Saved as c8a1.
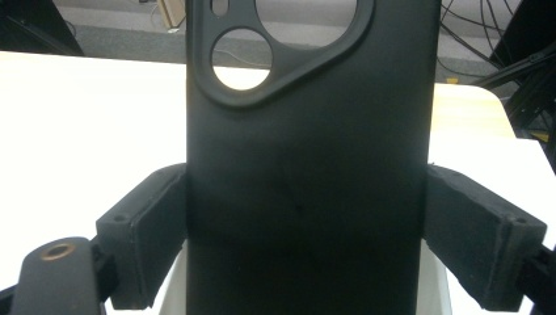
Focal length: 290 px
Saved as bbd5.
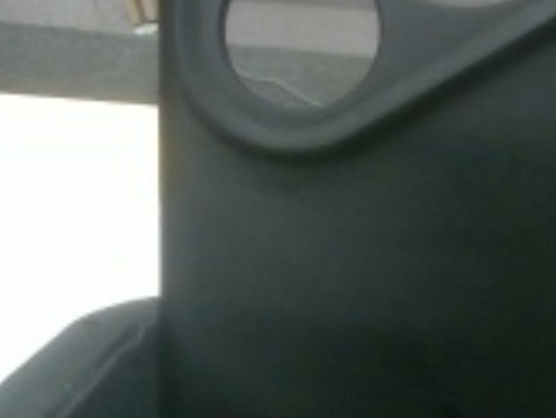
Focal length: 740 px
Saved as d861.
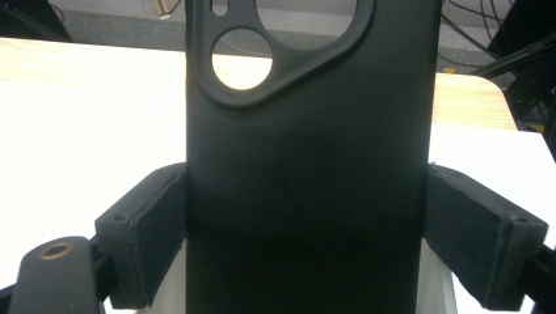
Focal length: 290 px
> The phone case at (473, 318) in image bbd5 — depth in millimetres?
76 mm or so.
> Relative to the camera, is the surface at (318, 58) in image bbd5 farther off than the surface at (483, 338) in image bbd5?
yep
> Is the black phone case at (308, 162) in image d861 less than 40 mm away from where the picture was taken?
nope
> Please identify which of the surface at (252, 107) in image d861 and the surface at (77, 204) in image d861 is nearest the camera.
Should be the surface at (252, 107) in image d861.
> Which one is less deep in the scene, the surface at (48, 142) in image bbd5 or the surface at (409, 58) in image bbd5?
It looks like the surface at (409, 58) in image bbd5 is nearer.
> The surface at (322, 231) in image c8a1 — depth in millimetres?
Around 81 mm.
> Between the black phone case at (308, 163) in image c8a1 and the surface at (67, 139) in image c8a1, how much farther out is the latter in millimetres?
by 197 mm
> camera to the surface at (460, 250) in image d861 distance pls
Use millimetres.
I'd say 74 mm.
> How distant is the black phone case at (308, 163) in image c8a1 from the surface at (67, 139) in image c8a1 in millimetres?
Straight line: 291 mm.
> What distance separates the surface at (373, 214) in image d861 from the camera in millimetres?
The depth is 84 mm.
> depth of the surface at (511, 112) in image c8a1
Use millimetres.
I'd estimate 1067 mm.
